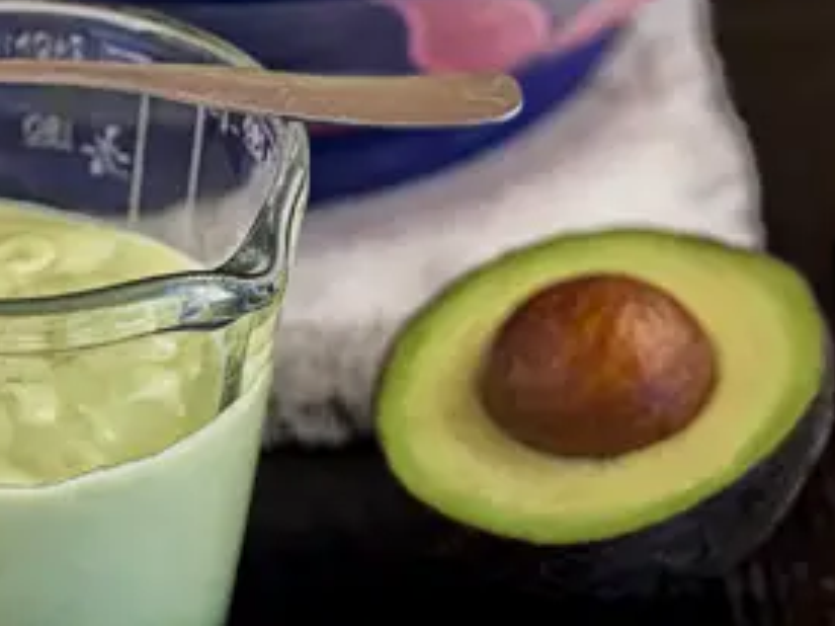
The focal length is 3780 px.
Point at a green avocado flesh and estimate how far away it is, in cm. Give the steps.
Location: (633, 481)
Opposite edges: (384, 445), (824, 332)
Apparent size = √((824 − 384)² + (445 − 332)²) = 454 px
Physical size ≈ 7.9 cm
Distance from the camera = focal length × physical size ÷ apparent size = 3780 × 7.9 ÷ 454 = 65.8 cm
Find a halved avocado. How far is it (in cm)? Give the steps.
Location: (608, 408)
Opposite edges: (384, 445), (833, 372)
Apparent size = √((833 − 384)² + (445 − 372)²) = 455 px
Physical size ≈ 7.9 cm
Distance from the camera = focal length × physical size ÷ apparent size = 3780 × 7.9 ÷ 455 = 65.6 cm
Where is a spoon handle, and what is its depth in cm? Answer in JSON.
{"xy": [229, 86], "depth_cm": 62.0}
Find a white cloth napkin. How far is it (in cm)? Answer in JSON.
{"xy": [347, 244], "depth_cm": 74.0}
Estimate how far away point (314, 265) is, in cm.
73.2
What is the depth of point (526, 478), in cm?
65.2
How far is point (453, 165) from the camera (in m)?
0.76
